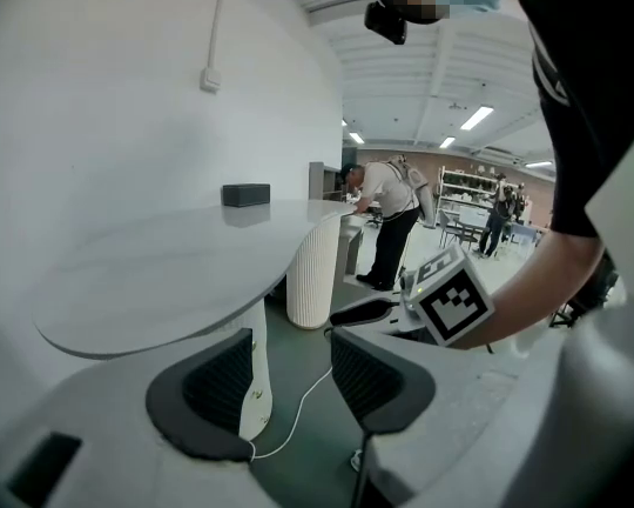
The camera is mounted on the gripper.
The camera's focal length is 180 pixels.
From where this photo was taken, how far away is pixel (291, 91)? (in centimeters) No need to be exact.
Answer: 109 centimeters.
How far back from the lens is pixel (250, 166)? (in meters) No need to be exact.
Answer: 0.96 meters.
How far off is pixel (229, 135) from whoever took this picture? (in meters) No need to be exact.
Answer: 0.76 meters.
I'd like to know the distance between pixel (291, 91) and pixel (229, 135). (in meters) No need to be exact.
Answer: 0.80 meters.
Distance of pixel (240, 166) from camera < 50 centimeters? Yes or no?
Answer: No.
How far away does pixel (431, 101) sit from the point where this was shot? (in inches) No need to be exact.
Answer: 94 inches.
